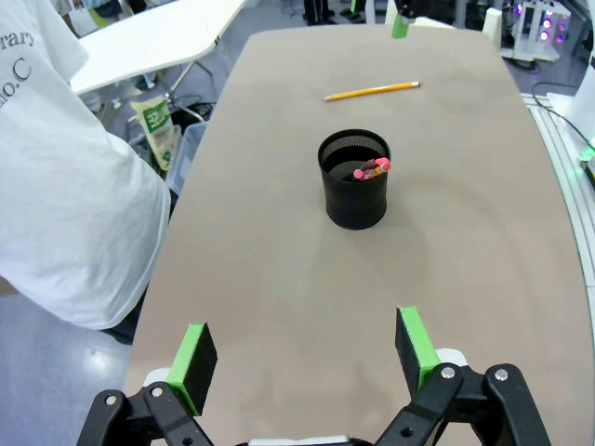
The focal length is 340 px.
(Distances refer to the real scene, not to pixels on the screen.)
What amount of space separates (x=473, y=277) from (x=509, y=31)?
2.556 metres

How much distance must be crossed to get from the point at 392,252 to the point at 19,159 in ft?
1.679

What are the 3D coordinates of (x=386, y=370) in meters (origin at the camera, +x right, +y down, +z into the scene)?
(0.094, 0.153, 0.339)

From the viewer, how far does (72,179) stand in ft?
1.375

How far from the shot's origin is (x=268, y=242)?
0.448 m

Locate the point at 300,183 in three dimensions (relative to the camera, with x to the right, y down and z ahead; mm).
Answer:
(1, -69, 488)

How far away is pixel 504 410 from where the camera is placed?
0.072 meters

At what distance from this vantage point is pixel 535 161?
43.8cm

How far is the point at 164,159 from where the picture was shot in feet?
5.760

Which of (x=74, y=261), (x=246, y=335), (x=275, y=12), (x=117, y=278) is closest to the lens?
(x=246, y=335)

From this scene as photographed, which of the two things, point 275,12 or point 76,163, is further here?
point 275,12

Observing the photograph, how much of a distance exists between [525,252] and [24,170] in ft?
2.225

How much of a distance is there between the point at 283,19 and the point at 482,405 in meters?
3.206

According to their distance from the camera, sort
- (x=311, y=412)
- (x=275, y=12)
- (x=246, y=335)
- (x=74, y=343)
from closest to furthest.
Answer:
(x=311, y=412)
(x=246, y=335)
(x=74, y=343)
(x=275, y=12)

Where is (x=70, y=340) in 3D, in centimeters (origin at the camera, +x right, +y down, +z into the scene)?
(-127.2, 60.7, 148.9)

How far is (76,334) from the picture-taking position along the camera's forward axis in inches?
58.97

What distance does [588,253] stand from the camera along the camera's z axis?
472 millimetres

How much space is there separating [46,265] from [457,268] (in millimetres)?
589

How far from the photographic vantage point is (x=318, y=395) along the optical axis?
13.34 inches

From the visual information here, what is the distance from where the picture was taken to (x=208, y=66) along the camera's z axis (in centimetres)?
247.0

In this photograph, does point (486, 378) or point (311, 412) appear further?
point (311, 412)

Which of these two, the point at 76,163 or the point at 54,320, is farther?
the point at 54,320

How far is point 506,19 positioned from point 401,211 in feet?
8.175
